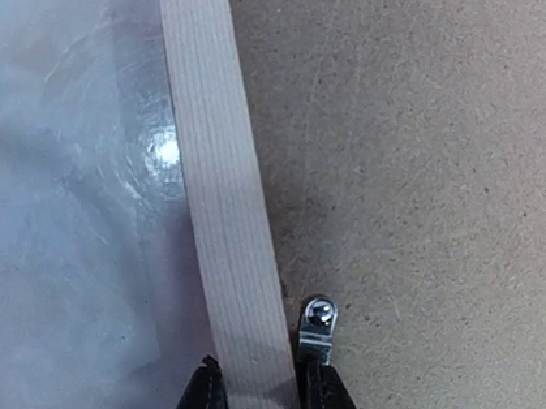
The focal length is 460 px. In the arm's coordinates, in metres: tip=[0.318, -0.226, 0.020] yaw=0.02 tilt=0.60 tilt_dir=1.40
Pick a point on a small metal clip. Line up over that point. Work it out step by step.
Small metal clip: pixel (318, 317)
Going straight down, the gripper lands at: (257, 371)
Gap right in the image: about 0.015 m
Gap up in the image: about 0.013 m
Image right, in the arm's axes = (cos(yaw), sin(yaw)) = (cos(0.02), sin(0.02)) = (1.000, 0.020)
Image up, in the arm's axes = (-sin(yaw), cos(yaw)) = (-0.020, 1.000)
Move = gap right * image right + gap up * image up = 0.015 * (1.000, 0.020) + 0.013 * (-0.020, 1.000) = (0.015, 0.013) m
Target = tip + move = (0.318, -0.226) + (0.015, 0.013) = (0.333, -0.213) m
Distance to move = sqrt(0.015^2 + 0.013^2) = 0.01985 m
Lined up to begin with (within 0.02 m)? 0.01985 < 0.02, so yes
